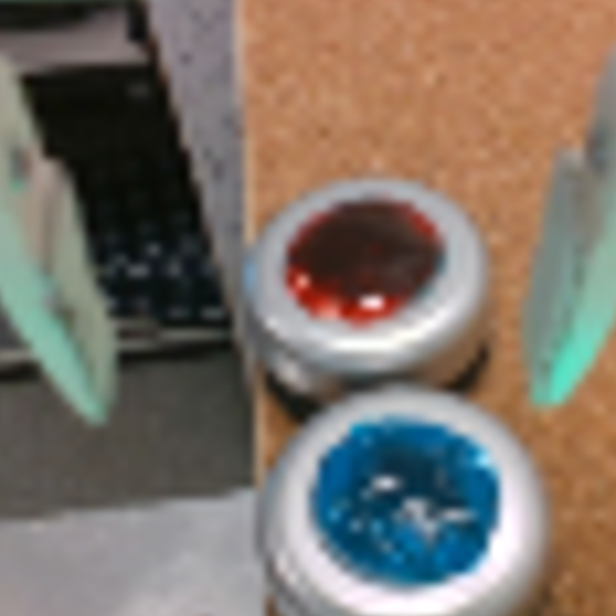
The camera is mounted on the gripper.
* **the spot at pixel 557,143 observed depth:** 37.2cm.
* **nearest to cam (the spot at pixel 132,249|the spot at pixel 292,47):** The spot at pixel 292,47.
* **the spot at pixel 58,483 depth:** 184.7cm.
* **the spot at pixel 270,185 or the spot at pixel 281,249 in front:** The spot at pixel 281,249.
* **the spot at pixel 292,47 to the spot at pixel 132,249 straight line:** 148.5cm.
* **depth of the spot at pixel 217,238:** 141.8cm.
